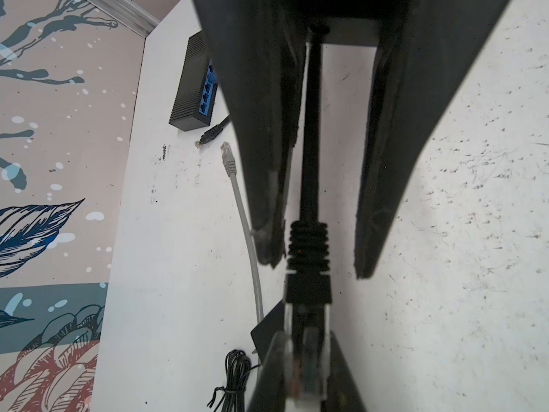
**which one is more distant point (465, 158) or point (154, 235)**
point (154, 235)

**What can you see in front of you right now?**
I see my dark gripper fingers, a black cable with a connector, a grey cable, a bundle of black cord, a dark box with ports, a white surface and a patterned area with leaves and flowers.

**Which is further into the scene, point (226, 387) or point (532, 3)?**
point (226, 387)

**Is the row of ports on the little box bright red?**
No, the ports on the box are blue.

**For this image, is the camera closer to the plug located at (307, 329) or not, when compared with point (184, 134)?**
yes

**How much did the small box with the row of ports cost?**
I can't tell its price from what I see.

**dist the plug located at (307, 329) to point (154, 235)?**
16.3 in

